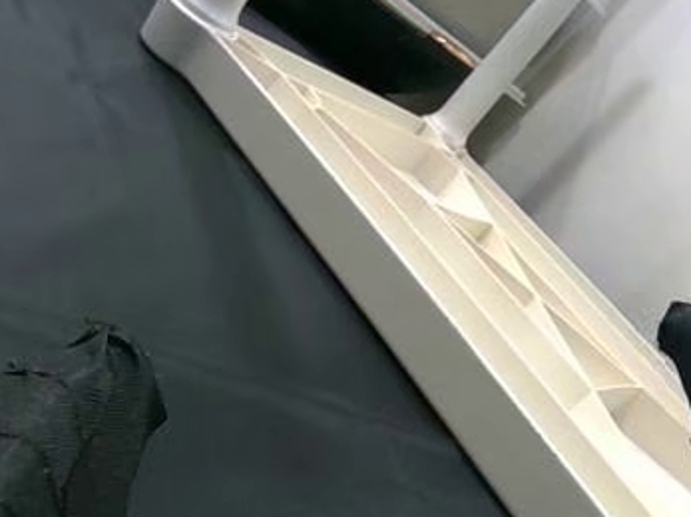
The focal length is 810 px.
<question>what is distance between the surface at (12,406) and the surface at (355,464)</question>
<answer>25.8 cm</answer>
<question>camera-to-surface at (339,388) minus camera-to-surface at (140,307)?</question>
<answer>5.8 cm</answer>
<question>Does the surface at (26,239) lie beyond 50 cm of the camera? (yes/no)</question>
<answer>no</answer>
